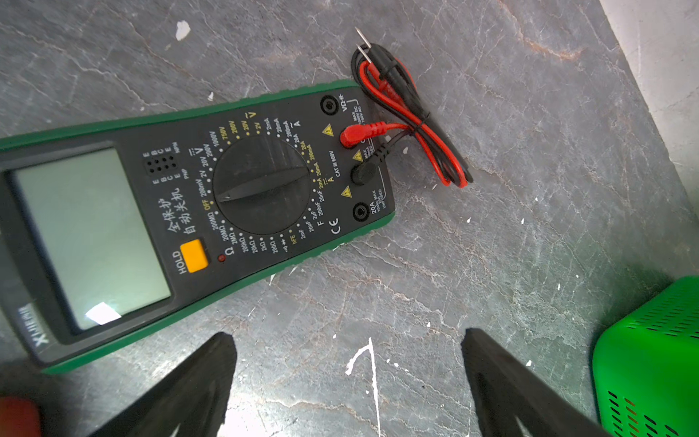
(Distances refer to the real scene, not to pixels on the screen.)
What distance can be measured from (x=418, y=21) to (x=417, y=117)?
0.081 meters

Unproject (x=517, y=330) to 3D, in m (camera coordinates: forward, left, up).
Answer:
(0.205, -0.142, -0.096)

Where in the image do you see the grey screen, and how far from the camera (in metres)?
[95, 229], 0.099 metres

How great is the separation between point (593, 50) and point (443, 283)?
268mm

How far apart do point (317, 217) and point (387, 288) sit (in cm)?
7.5

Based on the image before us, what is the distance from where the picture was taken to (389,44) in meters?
0.169

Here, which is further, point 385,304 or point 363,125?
point 385,304

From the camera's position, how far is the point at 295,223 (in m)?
0.122

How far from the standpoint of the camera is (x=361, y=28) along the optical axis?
16.3 cm

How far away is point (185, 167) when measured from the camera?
10.7 cm

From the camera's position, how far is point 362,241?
162 millimetres

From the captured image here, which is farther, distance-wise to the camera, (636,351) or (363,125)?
(636,351)

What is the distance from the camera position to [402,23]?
0.172 m

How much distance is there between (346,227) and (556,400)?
95 mm

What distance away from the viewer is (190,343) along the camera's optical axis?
0.429 feet

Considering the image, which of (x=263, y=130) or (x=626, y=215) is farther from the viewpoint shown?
(x=626, y=215)

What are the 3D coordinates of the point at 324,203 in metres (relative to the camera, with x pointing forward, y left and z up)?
(0.127, 0.013, 0.003)

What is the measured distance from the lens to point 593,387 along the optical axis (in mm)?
236
